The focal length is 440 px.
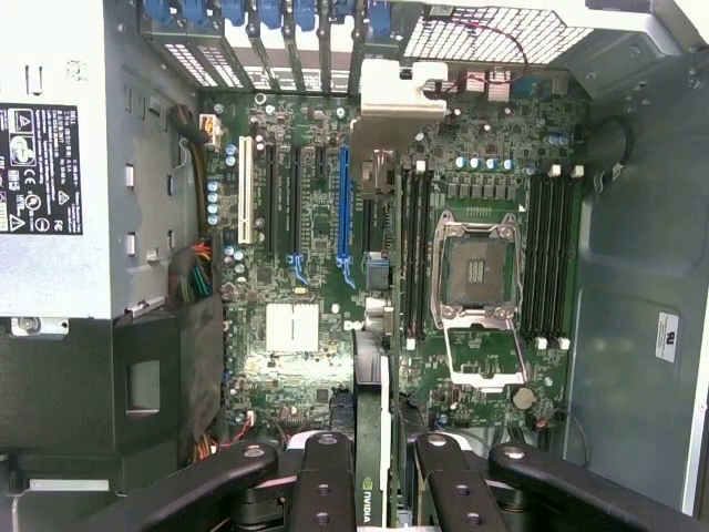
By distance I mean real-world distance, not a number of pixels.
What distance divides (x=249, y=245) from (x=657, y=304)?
0.31 meters

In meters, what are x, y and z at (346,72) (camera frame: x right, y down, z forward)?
(-0.005, -0.141, 0.309)

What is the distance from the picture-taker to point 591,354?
36.3cm

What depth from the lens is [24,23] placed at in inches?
8.28

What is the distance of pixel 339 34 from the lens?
0.834ft

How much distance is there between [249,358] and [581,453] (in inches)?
11.74

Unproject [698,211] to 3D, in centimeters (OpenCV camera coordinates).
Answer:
(20.8, -3.6, 26.0)

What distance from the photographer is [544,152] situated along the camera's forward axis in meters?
0.37

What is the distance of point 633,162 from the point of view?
0.32m

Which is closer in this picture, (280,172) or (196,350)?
(196,350)

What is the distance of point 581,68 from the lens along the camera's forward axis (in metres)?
0.31

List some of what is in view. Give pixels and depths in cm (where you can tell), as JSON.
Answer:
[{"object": "gpu", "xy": [374, 377]}, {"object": "open processor socket", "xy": [479, 273], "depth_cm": 38.0}]

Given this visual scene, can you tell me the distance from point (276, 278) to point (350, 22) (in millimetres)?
205

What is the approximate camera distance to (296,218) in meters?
0.37

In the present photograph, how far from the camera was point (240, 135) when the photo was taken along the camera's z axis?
36.0 cm

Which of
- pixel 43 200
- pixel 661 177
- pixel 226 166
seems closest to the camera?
pixel 43 200

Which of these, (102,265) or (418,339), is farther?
(418,339)

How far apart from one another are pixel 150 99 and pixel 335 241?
0.566ft
